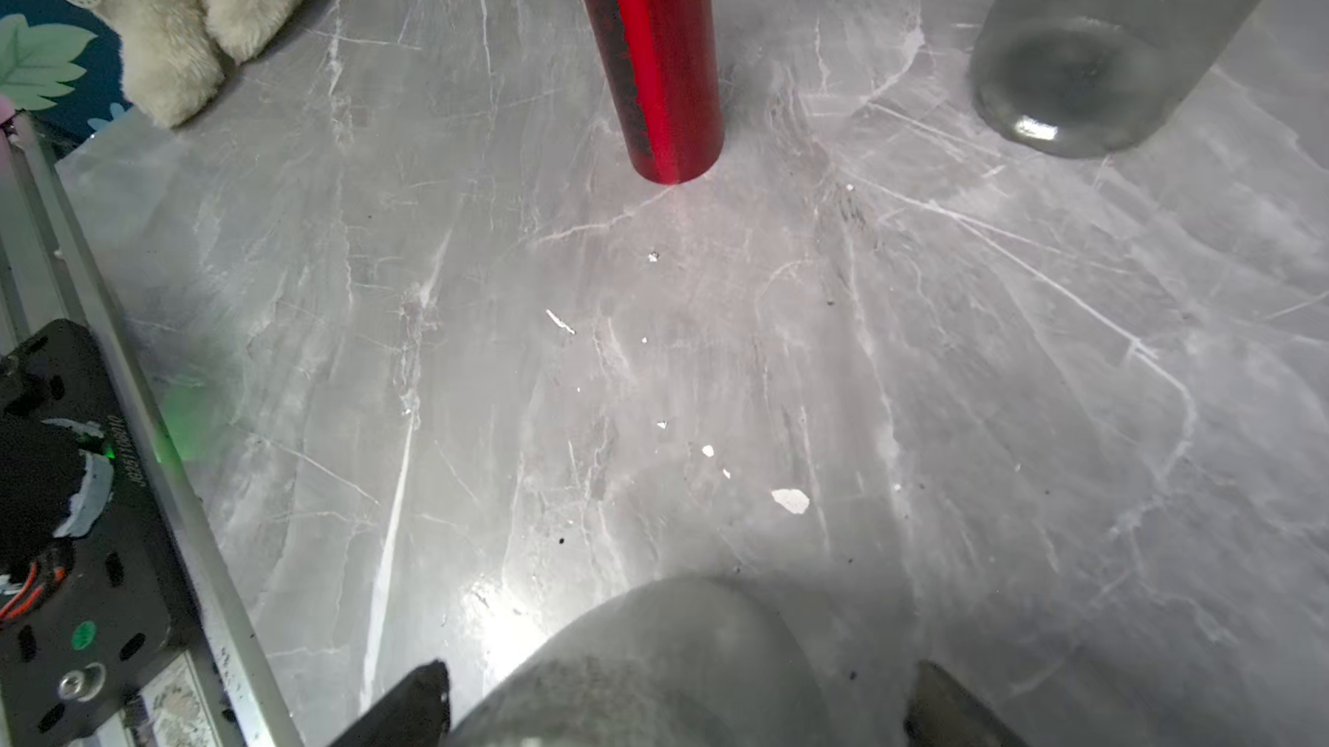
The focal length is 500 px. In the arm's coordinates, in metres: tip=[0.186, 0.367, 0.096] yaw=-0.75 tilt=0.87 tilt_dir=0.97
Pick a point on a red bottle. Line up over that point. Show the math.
Red bottle: at (650, 17)
Where the gripper would land: (704, 668)
Error right in the picture ≈ -0.008 m
Error up in the picture ≈ 0.204 m
Picture right, in the arm's axes = (cos(yaw), sin(yaw)) = (cos(-0.75), sin(-0.75)) = (0.732, -0.682)
Picture up, in the arm's axes = (-sin(yaw), cos(yaw)) = (0.682, 0.732)
Move = error right · picture right + error up · picture up = -0.008 · (0.732, -0.682) + 0.204 · (0.682, 0.732) = (0.133, 0.155) m
New position = tip + move = (0.186, 0.367) + (0.133, 0.155) = (0.319, 0.522) m
Length of the move = √(0.133² + 0.155²) = 0.204 m
Lined up before the move (within 0.02 m)? 0.204 ≥ 0.02, so no
